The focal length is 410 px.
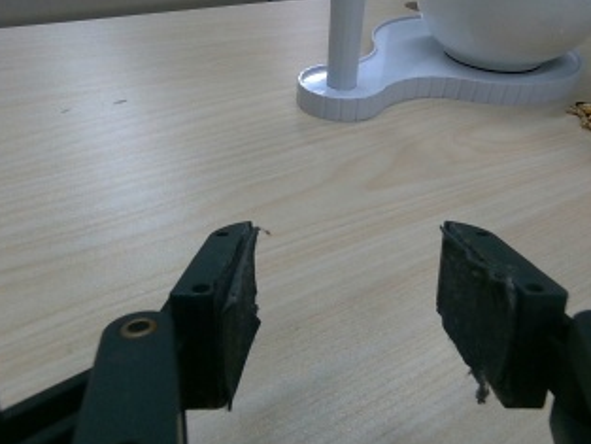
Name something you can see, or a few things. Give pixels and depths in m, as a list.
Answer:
- post [344,38]: 0.244 m
- bowl [512,27]: 0.247 m

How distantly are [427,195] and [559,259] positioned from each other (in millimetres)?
64

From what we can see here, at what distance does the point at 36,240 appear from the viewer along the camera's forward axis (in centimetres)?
17.3

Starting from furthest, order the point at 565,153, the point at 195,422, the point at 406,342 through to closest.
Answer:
1. the point at 565,153
2. the point at 406,342
3. the point at 195,422

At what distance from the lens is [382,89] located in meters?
0.261

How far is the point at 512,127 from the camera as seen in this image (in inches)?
10.02

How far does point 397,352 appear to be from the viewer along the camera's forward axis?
0.444 feet

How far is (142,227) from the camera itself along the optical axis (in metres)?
0.180

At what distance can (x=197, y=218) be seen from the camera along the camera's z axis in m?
0.185

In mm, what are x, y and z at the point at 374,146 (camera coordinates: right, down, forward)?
(46, -44, 234)

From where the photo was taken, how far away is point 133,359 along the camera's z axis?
0.062 metres

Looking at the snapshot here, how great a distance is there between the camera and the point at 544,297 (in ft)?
0.214

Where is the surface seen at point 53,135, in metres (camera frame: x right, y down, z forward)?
(-0.136, -0.049, 0.237)

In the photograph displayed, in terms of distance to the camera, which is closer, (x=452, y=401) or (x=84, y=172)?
(x=452, y=401)

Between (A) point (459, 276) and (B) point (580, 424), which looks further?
(A) point (459, 276)

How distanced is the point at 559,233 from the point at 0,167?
27.3cm

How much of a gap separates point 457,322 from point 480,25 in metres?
0.239
